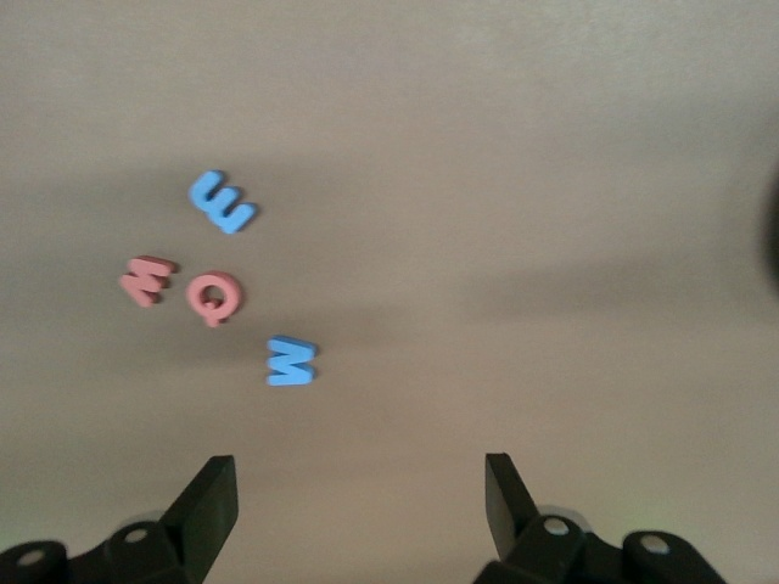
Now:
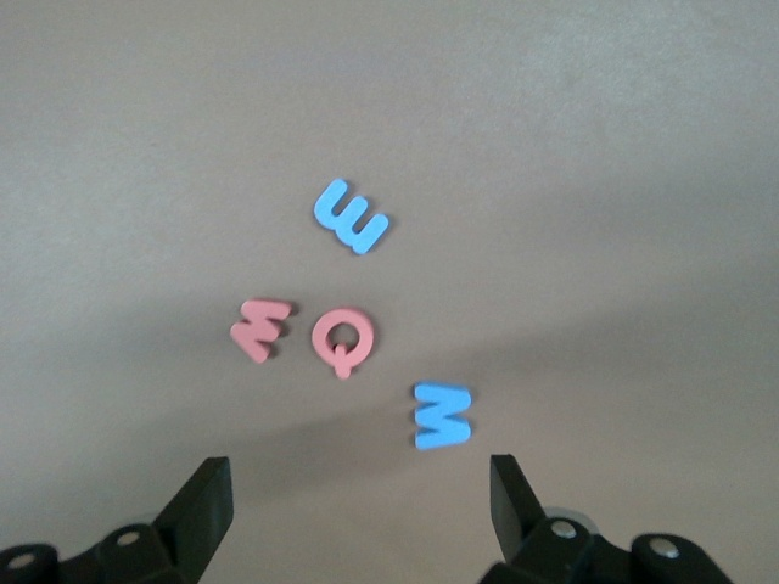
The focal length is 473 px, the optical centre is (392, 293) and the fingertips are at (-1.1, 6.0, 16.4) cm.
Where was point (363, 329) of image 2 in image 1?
[229, 292]
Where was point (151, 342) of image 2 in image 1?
[52, 281]
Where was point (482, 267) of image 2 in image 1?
[332, 253]
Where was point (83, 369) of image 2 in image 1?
out of view
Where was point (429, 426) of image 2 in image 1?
[279, 370]
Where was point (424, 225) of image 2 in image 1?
[286, 214]
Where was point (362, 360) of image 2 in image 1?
[228, 315]
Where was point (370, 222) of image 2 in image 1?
[239, 208]
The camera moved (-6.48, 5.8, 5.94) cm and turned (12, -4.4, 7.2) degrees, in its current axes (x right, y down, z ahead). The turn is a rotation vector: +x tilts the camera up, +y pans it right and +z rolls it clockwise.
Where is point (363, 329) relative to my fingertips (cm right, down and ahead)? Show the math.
In image 1: (229, 292)
Lens distortion: small
Corrected for the turn = (229, 292) rotated by (-12, 4.4, -7.2) degrees = (272, 410)
Shift in x = 272 − 363 = -91 px
Pixels from centre = 272 − 392 = -120 px
Depth = (focal length × move right − pixels from centre × move ahead) ÷ shift = (473 × (-6.48) − (-120) × 5.94) ÷ (-91) = (-3065.04 − (-712.8)) ÷ (-91) = -2352.24 ÷ (-91) = 25.8 cm
Right of the camera = (x − centre x) × depth ÷ focal length = (363 − 392) × 25.8 ÷ 473 = -1.6 cm
Down from the camera = (y − centre y) × depth ÷ focal length = (329 − 293) × 25.8 ÷ 473 = 2.0 cm
Offset = (right, down, depth) − fingertips = (-1.6, 2.0, 25.8) − (-1.1, 6.0, 16.4) = (-0.5, -4.0, 9.4) cm
Would the fingertips close on that exact spot? no
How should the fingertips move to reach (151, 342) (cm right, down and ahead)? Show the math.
In image 1: (52, 281)
Lens distortion: small
Corrected for the turn = (52, 281) rotated by (-12, 4.4, -7.2) degrees = (104, 419)
Shift in y = 419 − 342 = 77 px
Pixels from centre = 419 − 293 = 126 px
Depth = (focal length × move down − pixels from centre × move ahead) ÷ shift = (473 × 5.8 − 126 × 5.94) ÷ 77 = (2743.4 − 748.44) ÷ 77 = 1994.96 ÷ 77 = 25.9 cm
Right of the camera = (x − centre x) × depth ÷ focal length = (151 − 392) × 25.9 ÷ 473 = -13.2 cm
Down from the camera = (y − centre y) × depth ÷ focal length = (342 − 293) × 25.9 ÷ 473 = 2.7 cm
Offset = (right, down, depth) − fingertips = (-13.2, 2.7, 25.9) − (-1.1, 6.0, 16.4) = (-12.1, -3.3, 9.5) cm
Would the fingertips close on that exact spot? no
